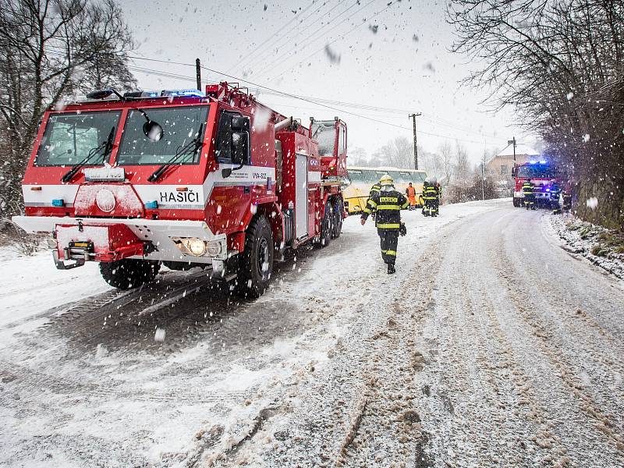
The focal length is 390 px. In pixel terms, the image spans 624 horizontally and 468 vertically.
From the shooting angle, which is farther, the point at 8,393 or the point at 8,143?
the point at 8,143

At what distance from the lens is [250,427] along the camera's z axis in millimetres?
2668

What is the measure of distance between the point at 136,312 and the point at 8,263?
5140 millimetres

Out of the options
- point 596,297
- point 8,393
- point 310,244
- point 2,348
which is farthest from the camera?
point 310,244

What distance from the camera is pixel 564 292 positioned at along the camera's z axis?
5.68 m

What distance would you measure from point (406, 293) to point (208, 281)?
10.7 ft

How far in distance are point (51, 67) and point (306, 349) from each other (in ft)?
42.4

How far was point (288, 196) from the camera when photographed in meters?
7.16

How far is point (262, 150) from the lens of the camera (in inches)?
234

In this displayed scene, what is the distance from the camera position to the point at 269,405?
9.59ft

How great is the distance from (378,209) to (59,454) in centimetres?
595

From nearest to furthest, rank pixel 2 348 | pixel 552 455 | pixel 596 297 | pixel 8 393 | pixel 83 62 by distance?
pixel 552 455 < pixel 8 393 < pixel 2 348 < pixel 596 297 < pixel 83 62

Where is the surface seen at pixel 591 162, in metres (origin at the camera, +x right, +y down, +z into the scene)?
(9.46, -2.42, 13.05)

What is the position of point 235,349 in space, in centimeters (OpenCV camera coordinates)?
(-78, 118, 395)

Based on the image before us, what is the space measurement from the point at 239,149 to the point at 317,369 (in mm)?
2928

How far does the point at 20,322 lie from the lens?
473 cm

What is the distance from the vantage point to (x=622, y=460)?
229 cm

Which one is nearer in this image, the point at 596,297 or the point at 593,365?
the point at 593,365

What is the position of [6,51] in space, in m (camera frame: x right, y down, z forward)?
(-8.79, -5.24, 11.09)

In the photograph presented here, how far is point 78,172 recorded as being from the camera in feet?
15.4

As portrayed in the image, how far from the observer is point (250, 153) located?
5.46m

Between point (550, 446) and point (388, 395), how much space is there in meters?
1.07

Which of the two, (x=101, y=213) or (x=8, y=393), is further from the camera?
(x=101, y=213)
